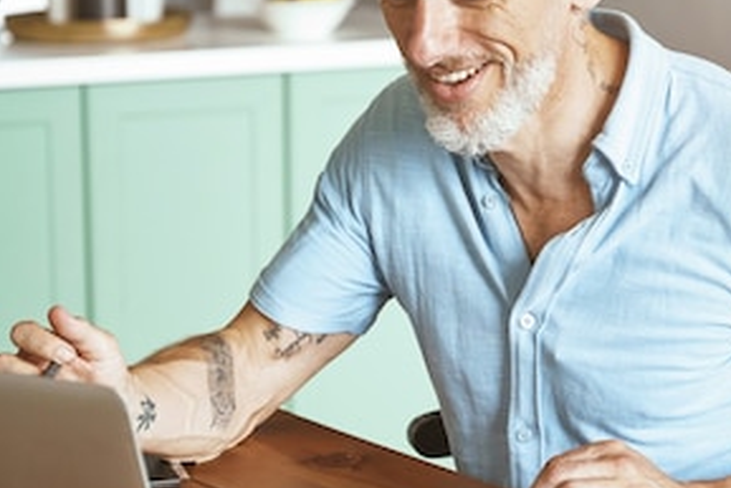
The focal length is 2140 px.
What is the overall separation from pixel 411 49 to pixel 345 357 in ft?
6.75

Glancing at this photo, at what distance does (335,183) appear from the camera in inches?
91.6

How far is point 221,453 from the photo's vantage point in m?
2.19

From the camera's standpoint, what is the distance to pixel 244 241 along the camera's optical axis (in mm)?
4116

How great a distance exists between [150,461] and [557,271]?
1.46 ft

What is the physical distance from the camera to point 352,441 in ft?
7.24

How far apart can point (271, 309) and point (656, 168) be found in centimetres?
48

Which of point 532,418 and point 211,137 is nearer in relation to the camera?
point 532,418

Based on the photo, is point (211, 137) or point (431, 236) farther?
point (211, 137)

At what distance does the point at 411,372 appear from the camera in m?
4.21

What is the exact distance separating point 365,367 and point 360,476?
81.7 inches

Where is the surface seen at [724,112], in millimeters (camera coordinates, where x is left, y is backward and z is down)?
(-350, -2085, -128)

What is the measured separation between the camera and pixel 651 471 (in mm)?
1850

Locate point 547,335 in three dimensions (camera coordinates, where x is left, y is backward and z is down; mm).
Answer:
(-181, -2121, 90)

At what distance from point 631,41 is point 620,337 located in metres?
0.30

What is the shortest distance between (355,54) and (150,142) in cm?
44

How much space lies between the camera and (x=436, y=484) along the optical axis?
6.68 feet

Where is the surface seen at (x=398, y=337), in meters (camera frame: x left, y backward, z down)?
(-0.06, -4.18, 0.18)

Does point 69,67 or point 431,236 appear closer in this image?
point 431,236

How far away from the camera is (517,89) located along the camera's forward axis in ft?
6.83

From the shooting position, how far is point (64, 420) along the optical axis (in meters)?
1.52
